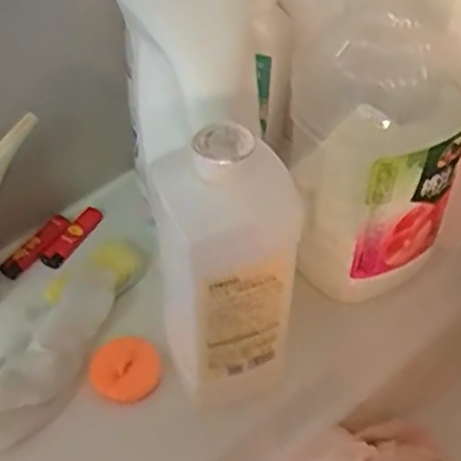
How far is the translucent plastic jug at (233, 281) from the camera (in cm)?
47.5
